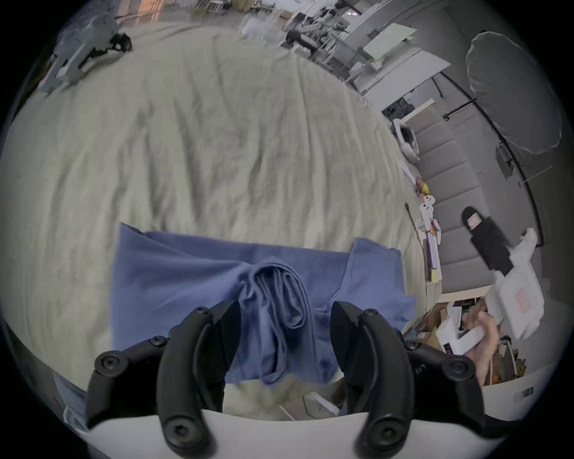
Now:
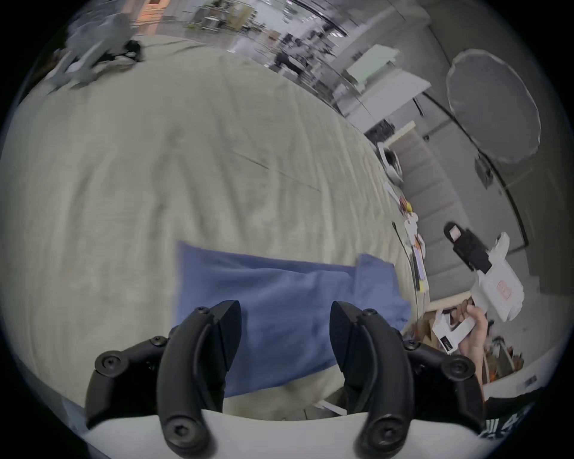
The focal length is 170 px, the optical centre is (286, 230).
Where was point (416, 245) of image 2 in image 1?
[431, 230]
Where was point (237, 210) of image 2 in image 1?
[198, 186]
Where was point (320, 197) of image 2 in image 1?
[312, 170]
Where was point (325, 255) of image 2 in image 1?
[308, 239]
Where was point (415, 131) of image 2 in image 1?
[433, 108]
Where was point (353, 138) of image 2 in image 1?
[364, 111]
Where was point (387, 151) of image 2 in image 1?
[403, 127]
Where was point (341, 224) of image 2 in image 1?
[337, 202]
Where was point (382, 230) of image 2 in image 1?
[392, 212]
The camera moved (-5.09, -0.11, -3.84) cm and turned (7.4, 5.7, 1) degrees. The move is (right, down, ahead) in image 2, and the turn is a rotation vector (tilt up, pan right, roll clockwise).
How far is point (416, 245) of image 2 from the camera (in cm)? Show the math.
Same point in image 1: (431, 230)
Lens distortion: too large to triangulate
Depth ≈ 70.8 cm
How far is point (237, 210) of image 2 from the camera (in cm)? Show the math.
Same point in image 1: (198, 186)
Lens distortion: too large to triangulate
Depth ≈ 19.4 cm
